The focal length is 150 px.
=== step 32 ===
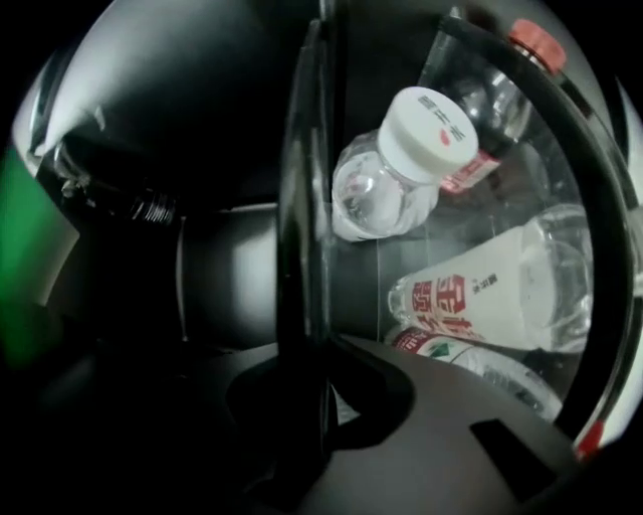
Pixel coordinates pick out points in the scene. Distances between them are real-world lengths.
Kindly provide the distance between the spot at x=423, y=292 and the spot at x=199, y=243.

The actual distance between the spot at x=423, y=292 and the spot at x=199, y=243 is close to 39.7 cm.

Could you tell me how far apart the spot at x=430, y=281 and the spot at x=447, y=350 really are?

Taking depth into account, the spot at x=430, y=281 and the spot at x=447, y=350 are 5.9 cm apart.

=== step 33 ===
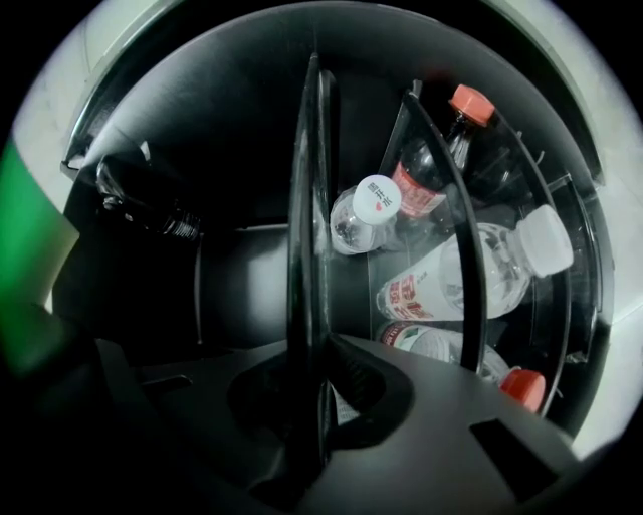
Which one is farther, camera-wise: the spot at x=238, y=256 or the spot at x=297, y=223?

In terms of distance to the camera, between the spot at x=238, y=256 and the spot at x=297, y=223 the larger belongs to the spot at x=238, y=256.

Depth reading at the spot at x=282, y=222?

The spot at x=282, y=222 sits 34.1 cm from the camera.

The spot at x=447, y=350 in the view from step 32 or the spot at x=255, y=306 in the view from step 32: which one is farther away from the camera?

When the spot at x=447, y=350 in the view from step 32 and the spot at x=255, y=306 in the view from step 32 are compared by camera distance, the farther is the spot at x=255, y=306 in the view from step 32.

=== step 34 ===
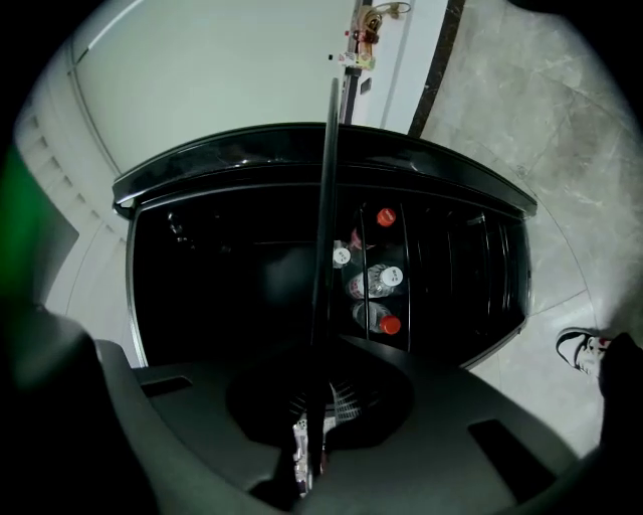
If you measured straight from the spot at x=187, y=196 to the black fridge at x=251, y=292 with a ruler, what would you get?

A string stretched from the spot at x=187, y=196 to the black fridge at x=251, y=292 would measure 37.6 cm.

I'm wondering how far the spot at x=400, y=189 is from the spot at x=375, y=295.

The 3D distance between the spot at x=375, y=295 and the spot at x=400, y=189 comes to 20.2 cm.

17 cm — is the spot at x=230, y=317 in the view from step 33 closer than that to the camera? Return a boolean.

false

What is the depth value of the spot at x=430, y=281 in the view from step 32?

The depth of the spot at x=430, y=281 in the view from step 32 is 10.1 cm.

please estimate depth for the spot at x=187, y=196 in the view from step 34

Looking through the camera, the spot at x=187, y=196 in the view from step 34 is about 19.7 cm away.

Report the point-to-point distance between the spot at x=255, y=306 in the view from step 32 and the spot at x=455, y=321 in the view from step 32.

The vector from the spot at x=255, y=306 in the view from step 32 to the spot at x=455, y=321 in the view from step 32 has a length of 28.9 cm.

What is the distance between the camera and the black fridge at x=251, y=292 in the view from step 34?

Seen from the camera, the black fridge at x=251, y=292 in the view from step 34 lies at a depth of 50.0 cm.

